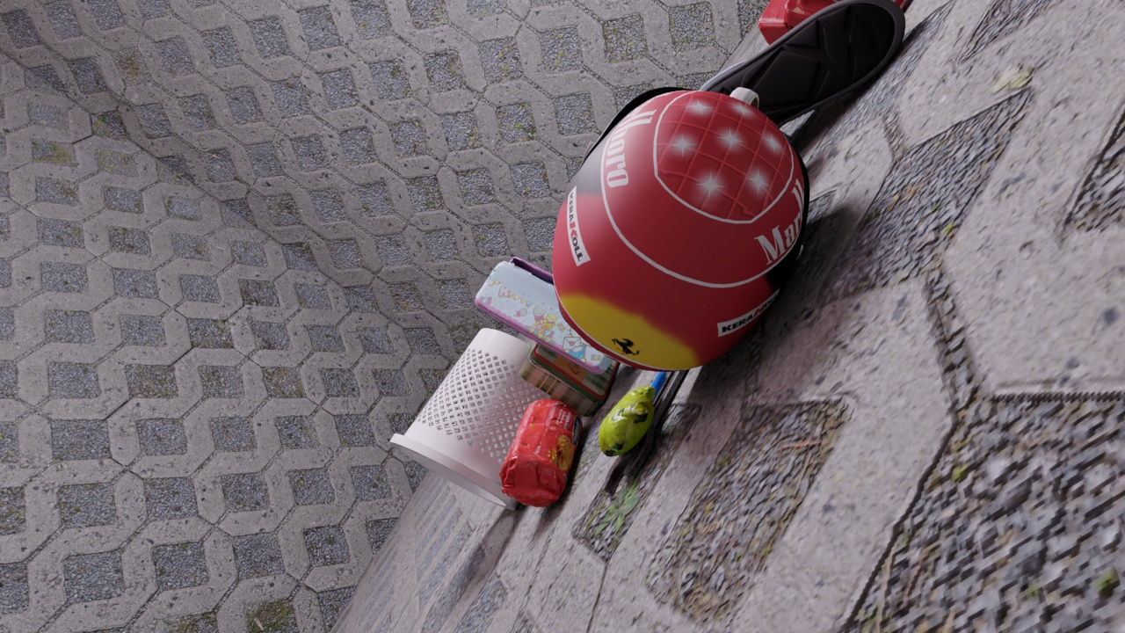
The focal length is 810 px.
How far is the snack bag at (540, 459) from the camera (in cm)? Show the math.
Endpoints: (564, 403), (522, 503)
Actual size ~ 13.1 cm
Size in the image = sqrt((564 - 522)**2 + (503 - 403)**2) = 108 px
Depth = focal length * actual size / size in the image = 810 * 13.1 / 108 = 98.2 cm
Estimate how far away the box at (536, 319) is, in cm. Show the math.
Endpoints: (481, 286), (614, 363)
Actual size ~ 19.9 cm
Size in the image = sqrt((614 - 481)**2 + (363 - 286)**2) = 154 px
Depth = focal length * actual size / size in the image = 810 * 19.9 / 154 = 104.7 cm
